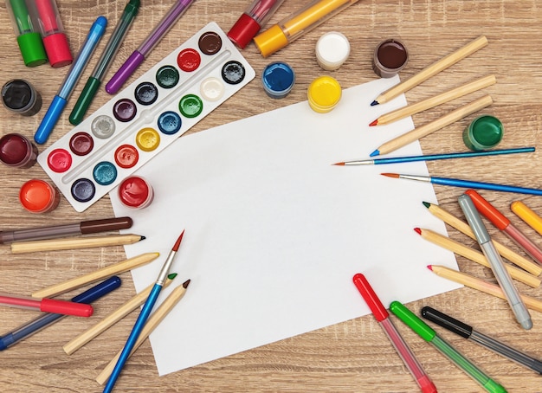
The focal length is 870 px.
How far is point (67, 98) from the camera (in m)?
0.818
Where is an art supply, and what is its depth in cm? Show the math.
Position in the image: (145, 116)
Endpoints: (57, 185), (235, 48)
Span in pixels = sqrt((235 - 57)^2 + (185 - 48)^2) = 225 px
True span: about 21.2 cm
Distance from the camera = focal length * true span / span in pixels = 870 * 21.2 / 225 = 82.0 cm
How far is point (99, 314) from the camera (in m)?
0.806
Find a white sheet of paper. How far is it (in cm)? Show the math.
Position in the image: (281, 228)
Endpoints: (136, 287), (427, 170)
Span in pixels = sqrt((427 - 136)^2 + (287 - 170)^2) = 314 px
True span: about 29.4 cm
Distance from the camera = focal length * true span / span in pixels = 870 * 29.4 / 314 = 81.5 cm
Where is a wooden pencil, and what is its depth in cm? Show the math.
Position in the image: (96, 275)
Endpoints: (33, 297), (159, 254)
Span in pixels = sqrt((159 - 33)^2 + (297 - 254)^2) = 133 px
True span: about 12.3 cm
Distance from the camera = focal length * true span / span in pixels = 870 * 12.3 / 133 = 80.5 cm
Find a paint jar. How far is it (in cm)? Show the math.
Position in the image: (483, 132)
Endpoints: (465, 143), (501, 123)
Span in pixels = sqrt((501 - 465)^2 + (143 - 123)^2) = 41 px
True span: about 3.8 cm
Distance from the camera = focal length * true span / span in pixels = 870 * 3.8 / 41 = 80.6 cm
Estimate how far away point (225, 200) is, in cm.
81.3
